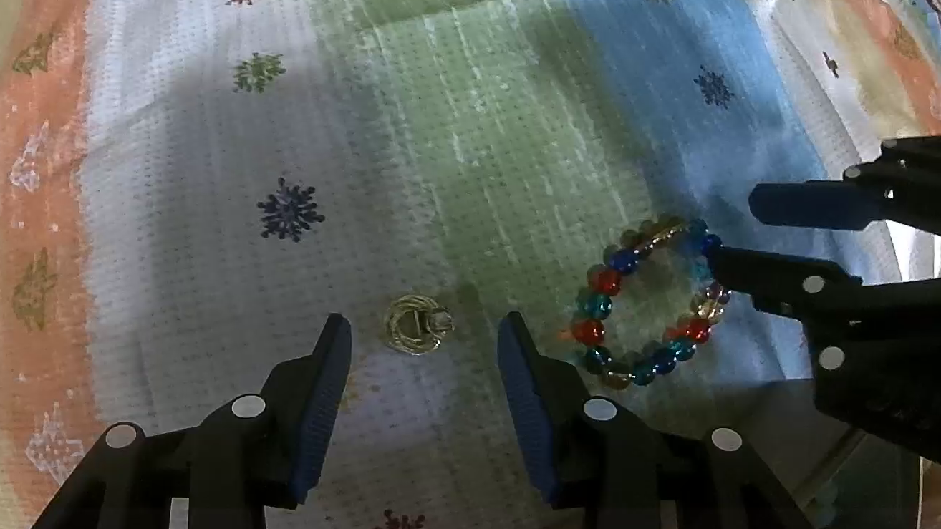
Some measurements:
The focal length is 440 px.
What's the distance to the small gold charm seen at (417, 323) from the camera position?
13.8cm

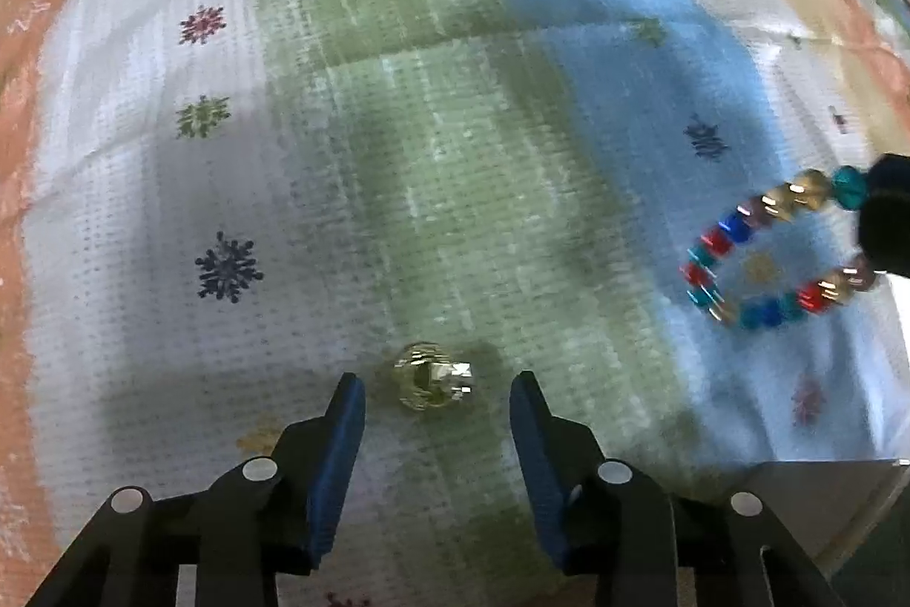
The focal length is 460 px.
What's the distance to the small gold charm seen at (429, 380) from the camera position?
13.1cm

